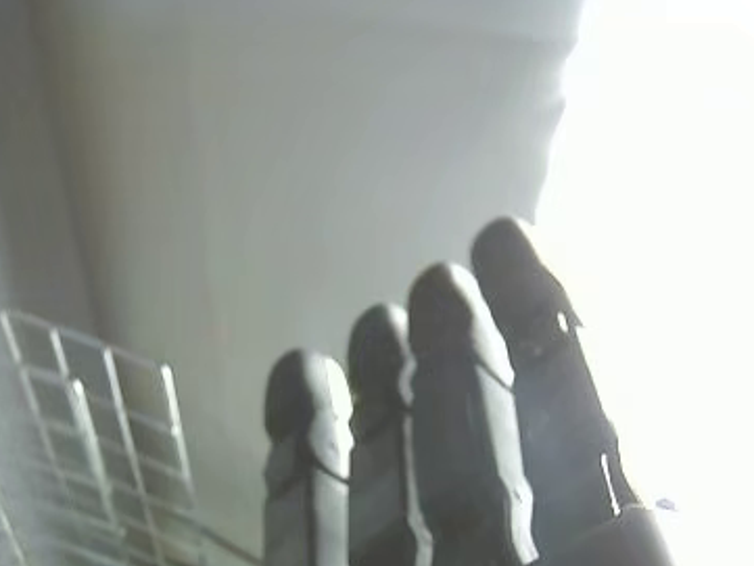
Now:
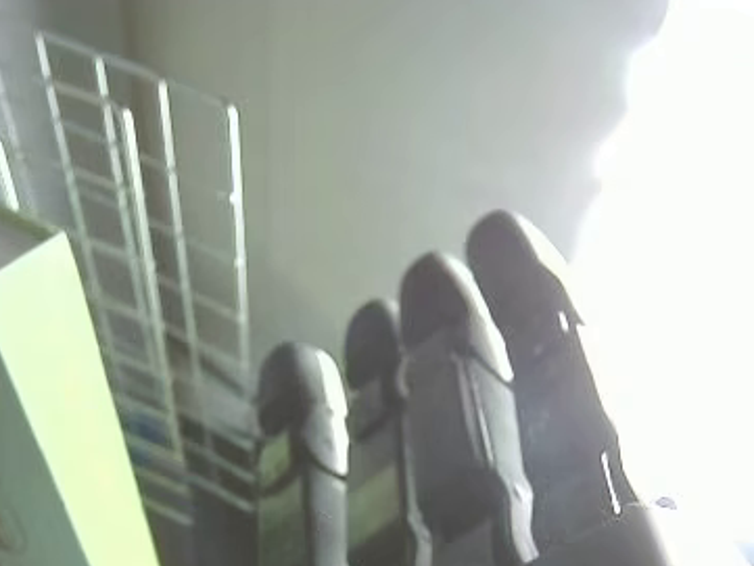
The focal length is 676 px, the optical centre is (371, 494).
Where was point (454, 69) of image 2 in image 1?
[366, 277]
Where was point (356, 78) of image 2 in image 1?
[284, 287]
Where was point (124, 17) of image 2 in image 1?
[79, 251]
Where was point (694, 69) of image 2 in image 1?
[566, 267]
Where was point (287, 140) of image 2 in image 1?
[230, 336]
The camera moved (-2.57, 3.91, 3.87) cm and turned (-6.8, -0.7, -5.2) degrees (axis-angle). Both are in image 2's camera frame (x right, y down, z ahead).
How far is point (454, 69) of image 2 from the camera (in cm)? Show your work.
Match in image 1: (366, 277)
Lens distortion: small
Without the rotation = (366, 277) rotated by (6.8, 0.7, 5.2) degrees = (399, 185)
Shift in y = 185 - 69 = 116 px
Pixels from centre = 185 - 494 = -309 px
Depth = (focal length * move down - pixels from centre * move ahead) / shift = (676 * 3.91 - (-309) * 3.87) / 116 = (2643.16 - (-1195.83)) / 116 = 3838.99 / 116 = 33.1 cm
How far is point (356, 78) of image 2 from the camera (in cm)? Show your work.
Match in image 1: (284, 287)
Lens distortion: small
Without the rotation = (284, 287) rotated by (6.8, 0.7, 5.2) degrees = (312, 189)
Shift in y = 189 - 78 = 111 px
Pixels from centre = 189 - 494 = -305 px
Depth = (focal length * move down - pixels from centre * move ahead) / shift = (676 * 3.91 - (-305) * 3.87) / 111 = (2643.16 - (-1180.35)) / 111 = 3823.51 / 111 = 34.4 cm
